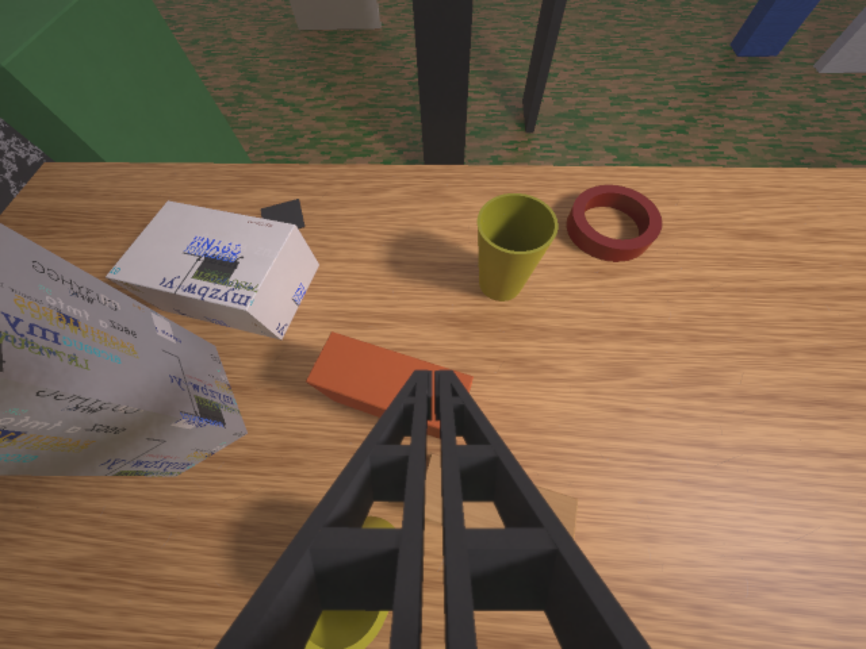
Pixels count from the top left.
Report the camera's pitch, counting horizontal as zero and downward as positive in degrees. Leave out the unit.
64
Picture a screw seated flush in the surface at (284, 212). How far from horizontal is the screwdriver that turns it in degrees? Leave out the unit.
90
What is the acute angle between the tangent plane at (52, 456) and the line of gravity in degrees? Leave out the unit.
0
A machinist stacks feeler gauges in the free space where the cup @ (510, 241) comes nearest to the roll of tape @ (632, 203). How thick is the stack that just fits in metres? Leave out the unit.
0.084
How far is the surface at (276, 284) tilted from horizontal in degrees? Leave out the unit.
90
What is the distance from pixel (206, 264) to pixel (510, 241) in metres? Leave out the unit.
0.319
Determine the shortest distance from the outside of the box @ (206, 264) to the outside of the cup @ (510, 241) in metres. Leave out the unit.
0.193
